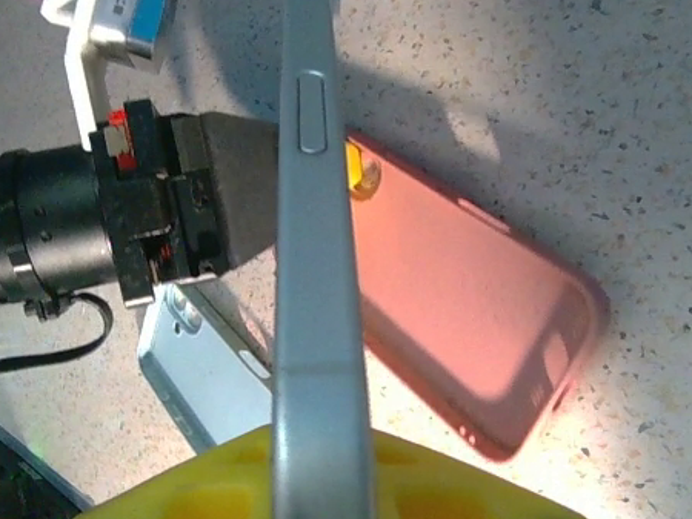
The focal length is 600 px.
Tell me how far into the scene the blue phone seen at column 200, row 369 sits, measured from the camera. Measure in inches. ~13.5 in
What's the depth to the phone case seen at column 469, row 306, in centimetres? ~22.5 cm
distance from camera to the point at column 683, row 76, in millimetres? ~178 mm
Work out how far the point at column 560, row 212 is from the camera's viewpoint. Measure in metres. ~0.204 m
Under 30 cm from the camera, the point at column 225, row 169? Yes
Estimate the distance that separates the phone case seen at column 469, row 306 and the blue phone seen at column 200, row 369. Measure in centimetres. ~18.0 cm
